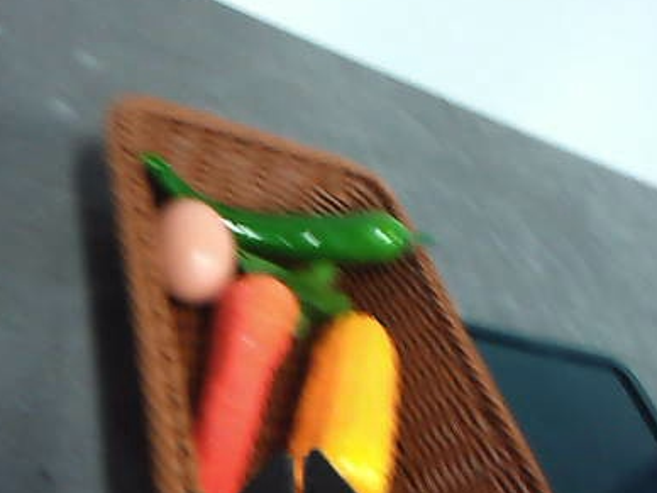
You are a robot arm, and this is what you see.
<question>Depth ordering question: the round pinkish-orange fruit at (x=195, y=249) in front of the long glossy green pepper at (x=303, y=231) relative to the camera?
a. Yes b. No</question>
<answer>a</answer>
<question>Is the surface at (x=654, y=100) more remote from the camera than the tapered orange-red carrot at (x=241, y=382)?
a. Yes b. No</question>
<answer>a</answer>
<question>How far away from the viewer does the surface at (x=48, y=432) sit?
a. 172 mm b. 323 mm</question>
<answer>b</answer>
<question>Please give distance of the long glossy green pepper at (x=303, y=231) from the surface at (x=48, y=432).
a. 96 mm b. 68 mm c. 192 mm d. 136 mm</question>
<answer>c</answer>
<question>Could you figure out which of the surface at (x=576, y=231) and the surface at (x=121, y=283) is farther away?
a. the surface at (x=576, y=231) b. the surface at (x=121, y=283)</question>
<answer>a</answer>
<question>The surface at (x=351, y=207) — depth?
a. 982 mm b. 511 mm</question>
<answer>b</answer>
<question>Is the distance from the camera to the surface at (x=334, y=448) smaller than the distance from the camera to the surface at (x=156, y=170)?
a. Yes b. No</question>
<answer>a</answer>
<question>How far off is the surface at (x=121, y=283) from the round pinkish-orange fruit at (x=195, y=249)?
a. 11 mm b. 32 mm c. 19 mm d. 54 mm</question>
<answer>d</answer>
